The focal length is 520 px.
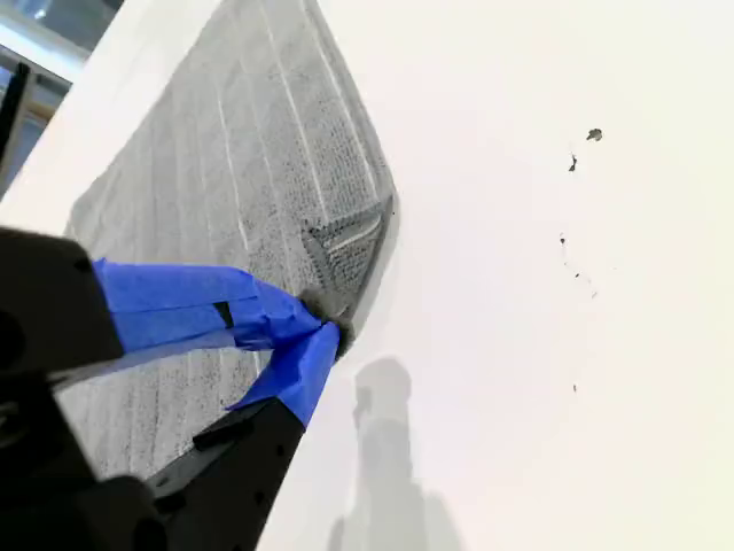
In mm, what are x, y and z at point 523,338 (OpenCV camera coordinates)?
(37, 16, 127)

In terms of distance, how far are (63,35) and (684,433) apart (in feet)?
9.37

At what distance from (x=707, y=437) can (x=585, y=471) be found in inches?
0.96

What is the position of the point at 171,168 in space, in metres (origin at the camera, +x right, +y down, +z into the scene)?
(-0.114, -0.061, 0.297)

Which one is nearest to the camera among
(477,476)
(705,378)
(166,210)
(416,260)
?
(705,378)

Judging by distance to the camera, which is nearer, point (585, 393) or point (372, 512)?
point (585, 393)

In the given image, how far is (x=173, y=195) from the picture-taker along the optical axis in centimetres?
28.3

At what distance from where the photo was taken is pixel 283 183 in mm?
208

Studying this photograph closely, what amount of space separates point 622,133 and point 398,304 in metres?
0.07

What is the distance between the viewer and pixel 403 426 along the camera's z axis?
0.474 feet

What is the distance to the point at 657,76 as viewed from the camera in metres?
0.12

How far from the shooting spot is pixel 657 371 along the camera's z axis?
0.10 metres

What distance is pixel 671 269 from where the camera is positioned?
10.8 centimetres

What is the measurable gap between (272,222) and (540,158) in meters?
0.11

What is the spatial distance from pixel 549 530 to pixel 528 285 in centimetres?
5.5

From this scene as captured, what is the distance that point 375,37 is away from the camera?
203mm

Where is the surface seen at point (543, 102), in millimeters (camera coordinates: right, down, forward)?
(47, -46, 141)

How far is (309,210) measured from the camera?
19.1cm

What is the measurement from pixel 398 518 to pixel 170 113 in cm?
28.0

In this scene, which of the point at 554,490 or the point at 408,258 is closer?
the point at 554,490

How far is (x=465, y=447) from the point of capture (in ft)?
0.43

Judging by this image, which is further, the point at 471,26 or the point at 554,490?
the point at 471,26

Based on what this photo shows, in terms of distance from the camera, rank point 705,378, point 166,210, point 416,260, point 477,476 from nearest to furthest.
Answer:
point 705,378 → point 477,476 → point 416,260 → point 166,210
